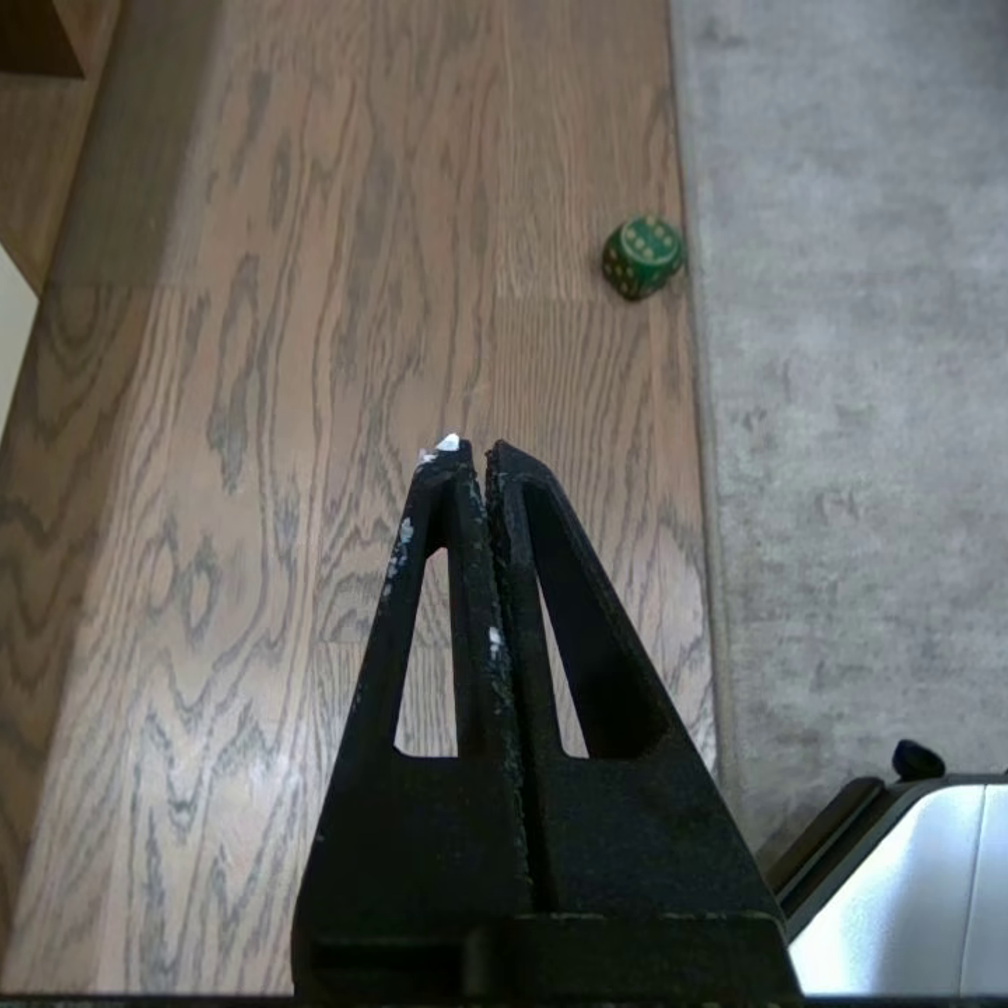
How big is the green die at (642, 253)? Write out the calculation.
Actual span ≈ 6.5 cm
Edges: (612, 285), (671, 225)
Span in the image = √((671 - 612)² + (285 - 225)²) = 84 px
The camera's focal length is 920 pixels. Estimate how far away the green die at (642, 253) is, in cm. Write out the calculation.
Distance = focal length × actual span / span in the image = 920 × 6.5 / 84 = 71.2 cm
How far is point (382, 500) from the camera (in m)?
0.718
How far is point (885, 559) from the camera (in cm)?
69.3
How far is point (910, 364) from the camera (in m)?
0.745
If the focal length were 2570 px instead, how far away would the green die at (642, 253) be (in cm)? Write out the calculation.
Distance = focal length × actual span / span in the image = 2570 × 6.5 / 84 = 198.9 cm
